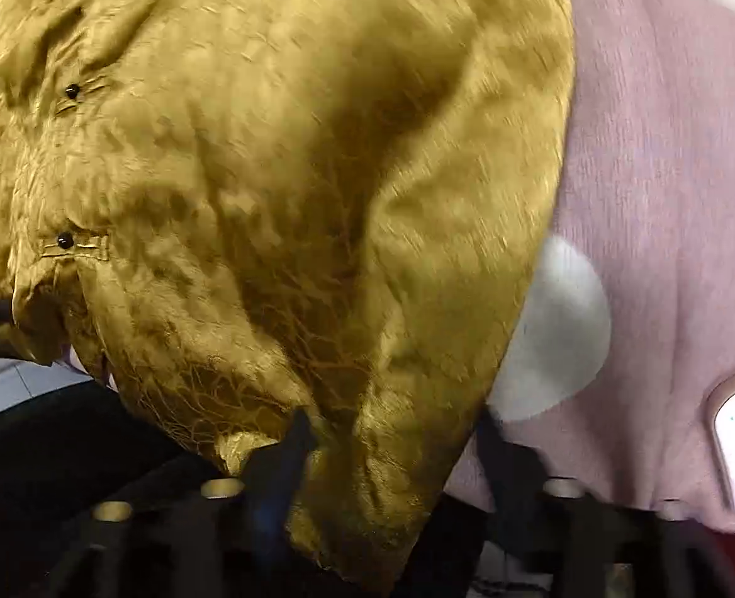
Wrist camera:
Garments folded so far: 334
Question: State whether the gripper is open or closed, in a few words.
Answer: The gripper is open.

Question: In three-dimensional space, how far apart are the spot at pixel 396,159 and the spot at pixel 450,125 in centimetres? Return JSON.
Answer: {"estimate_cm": 1.9}

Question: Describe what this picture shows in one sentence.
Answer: A shiny gold garment with dark buttons lies on a pink cloth with a pale round spot, with a black gripper at the bottom of the view.

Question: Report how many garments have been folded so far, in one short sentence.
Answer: So far, 334 garments have been folded.

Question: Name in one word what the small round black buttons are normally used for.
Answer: Fastening

